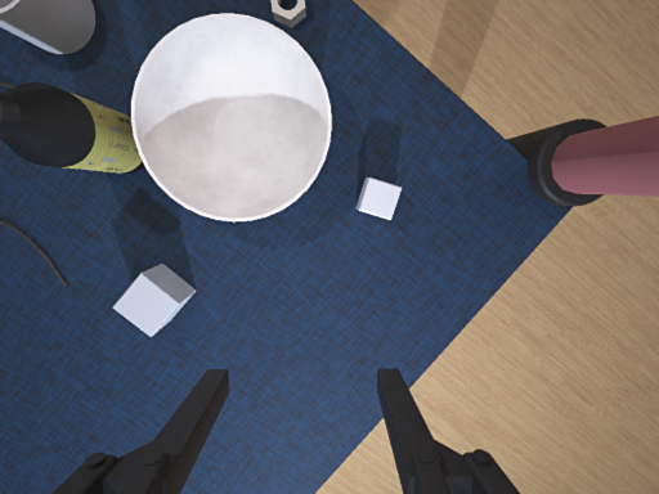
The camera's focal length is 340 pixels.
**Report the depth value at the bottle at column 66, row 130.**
about 24.7 centimeters

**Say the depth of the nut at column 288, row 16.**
about 33.1 centimeters

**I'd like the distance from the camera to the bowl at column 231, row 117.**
about 35.7 centimeters

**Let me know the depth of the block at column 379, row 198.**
about 34.4 centimeters

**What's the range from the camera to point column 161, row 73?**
about 30.8 centimeters

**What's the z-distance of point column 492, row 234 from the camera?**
about 38.7 centimeters

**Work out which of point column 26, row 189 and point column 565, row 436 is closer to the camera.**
point column 26, row 189

